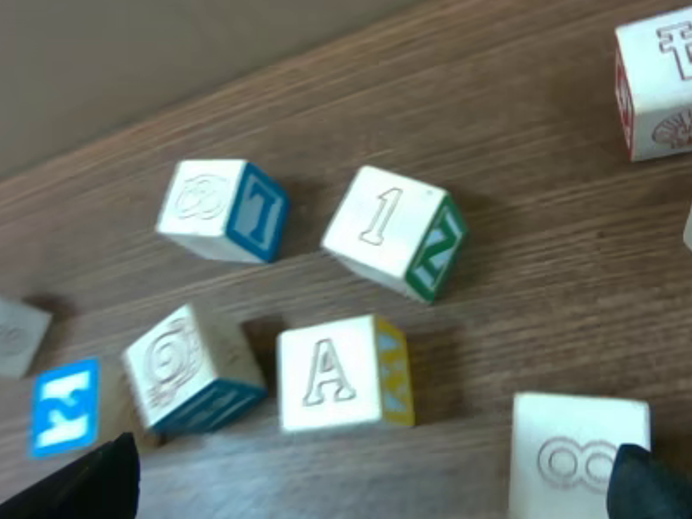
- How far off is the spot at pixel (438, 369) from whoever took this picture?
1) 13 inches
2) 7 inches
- 2
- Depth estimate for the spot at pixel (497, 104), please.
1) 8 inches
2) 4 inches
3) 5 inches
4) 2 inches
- 1
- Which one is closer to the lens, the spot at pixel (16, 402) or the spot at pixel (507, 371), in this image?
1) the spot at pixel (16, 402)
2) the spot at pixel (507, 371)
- 2
